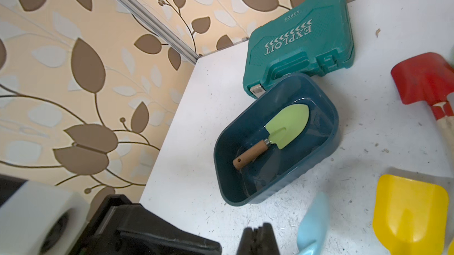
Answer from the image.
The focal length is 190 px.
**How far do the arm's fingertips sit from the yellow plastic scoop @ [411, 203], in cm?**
Around 22.9 cm.

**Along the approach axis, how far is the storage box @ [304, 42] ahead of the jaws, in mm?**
Around 347 mm.

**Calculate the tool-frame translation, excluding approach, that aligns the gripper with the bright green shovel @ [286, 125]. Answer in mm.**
Right by 63 mm / down by 74 mm.

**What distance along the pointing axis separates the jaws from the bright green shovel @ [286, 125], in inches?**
Around 11.1 in.

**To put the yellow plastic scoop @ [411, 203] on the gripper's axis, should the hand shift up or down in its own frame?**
Down.

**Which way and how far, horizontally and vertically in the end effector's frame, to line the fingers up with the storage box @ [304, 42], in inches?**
Right by 3.8 in / up by 2.7 in.

